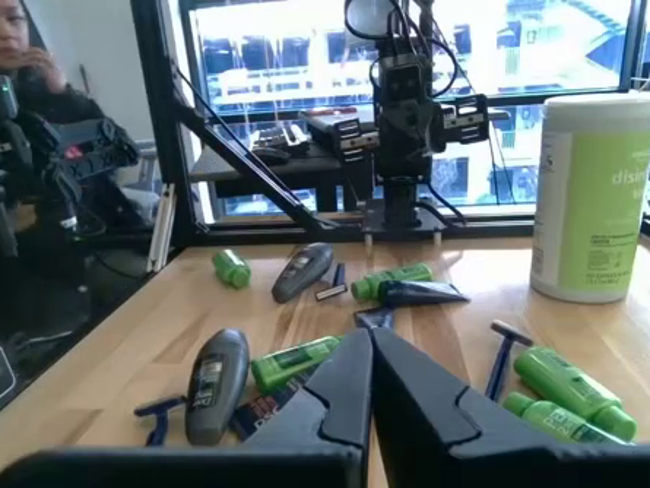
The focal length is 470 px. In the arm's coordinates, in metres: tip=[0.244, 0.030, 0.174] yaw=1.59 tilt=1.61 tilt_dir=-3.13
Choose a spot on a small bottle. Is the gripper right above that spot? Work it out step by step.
Small bottle: at (552, 418)
Where the gripper would land: below the image
Offset right in the image ≈ 0.126 m
Offset up in the image ≈ 0.165 m
Image right, in the arm's axes = (cos(yaw), sin(yaw)) = (cos(1.59), sin(1.59)) = (-0.019, 1.000)
Image up, in the arm's axes = (-sin(yaw), cos(yaw)) = (-1.000, -0.019)
Move = offset right × image right + offset up × image up = 0.126 × (-0.019, 1.000) + 0.165 × (-1.000, -0.019) = (-0.167, 0.123) m
Target = tip + move = (0.244, 0.030) + (-0.167, 0.123) = (0.077, 0.153) m
Distance to move = √((-0.167)² + 0.123²) = 0.207 m
Lined up (within 0.02 m)? 0.207 ≥ 0.02, so no
